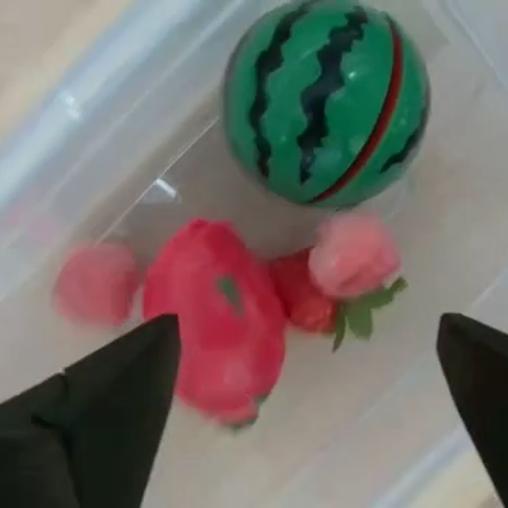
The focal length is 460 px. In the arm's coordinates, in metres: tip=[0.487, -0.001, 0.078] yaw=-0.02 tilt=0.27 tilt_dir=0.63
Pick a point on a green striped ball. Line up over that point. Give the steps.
Green striped ball: pixel (326, 76)
Going straight down, the gripper lands at: (275, 294)
Offset right in the image ≈ 0.008 m
Offset up in the image ≈ 0.062 m
Image right, in the arm's axes = (cos(yaw), sin(yaw)) = (cos(-0.02), sin(-0.02)) = (1.000, -0.020)
Image up, in the arm's axes = (-sin(yaw), cos(yaw)) = (0.020, 1.000)
Move = offset right * image right + offset up * image up = 0.008 * (1.000, -0.020) + 0.062 * (0.020, 1.000) = (0.009, 0.062) m
New position = tip + move = (0.487, -0.001) + (0.009, 0.062) = (0.496, 0.061) m
Length of the move = sqrt(0.009^2 + 0.062^2) = 0.063 m
Lined up before moving (within 0.02 m)? 0.063 >= 0.02, so no
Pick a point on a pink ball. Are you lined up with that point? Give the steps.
Pink ball: pixel (354, 258)
Going straight down, the gripper lands at: (275, 294)
Offset right in the image ≈ 0.024 m
Offset up in the image ≈ 0.012 m
Image right, in the arm's axes = (cos(yaw), sin(yaw)) = (cos(-0.02), sin(-0.02)) = (1.000, -0.020)
Image up, in the arm's axes = (-sin(yaw), cos(yaw)) = (0.020, 1.000)
Move = offset right * image right + offset up * image up = 0.024 * (1.000, -0.020) + 0.012 * (0.020, 1.000) = (0.024, 0.012) m
New position = tip + move = (0.487, -0.001) + (0.024, 0.012) = (0.511, 0.011) m
Length of the move = sqrt(0.024^2 + 0.012^2) = 0.027 m
Lined up (within 0.02 m)? 0.027 >= 0.02, so no
